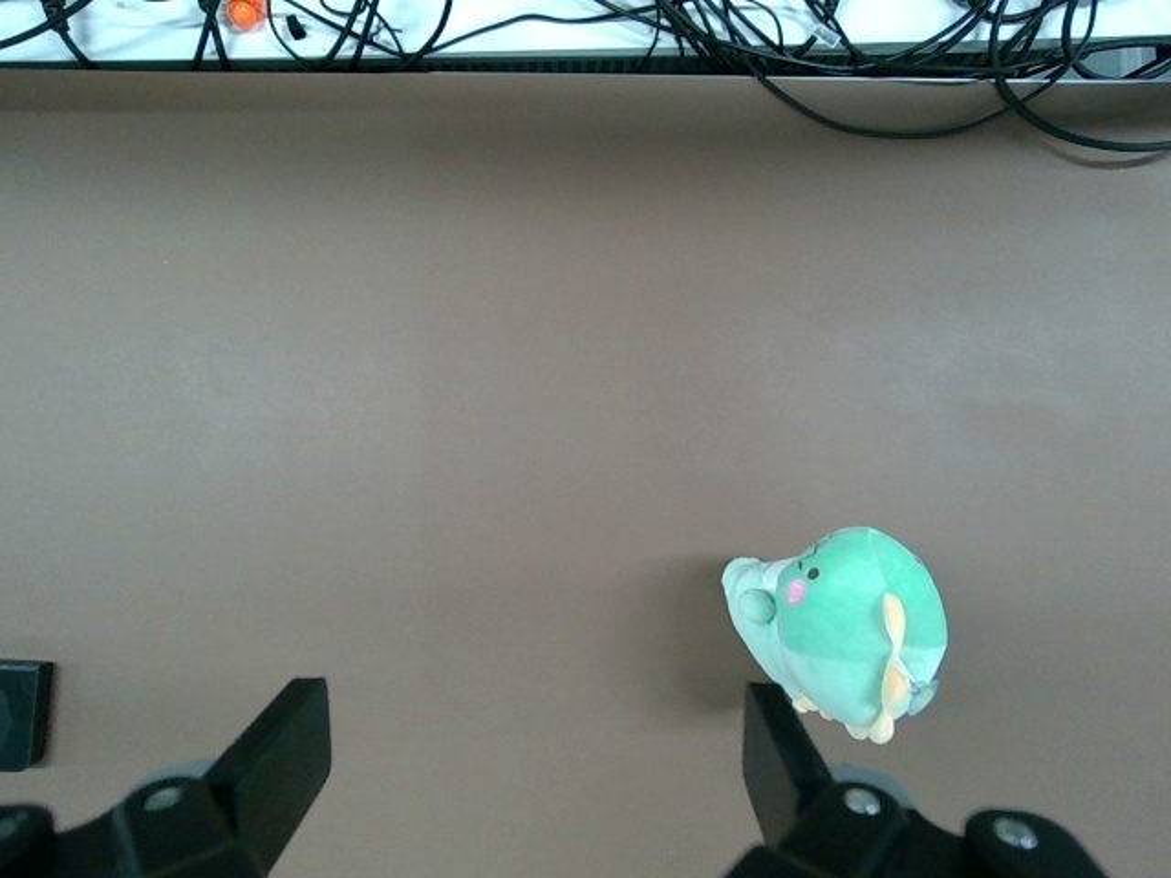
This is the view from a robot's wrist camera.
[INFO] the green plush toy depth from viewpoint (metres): 0.423
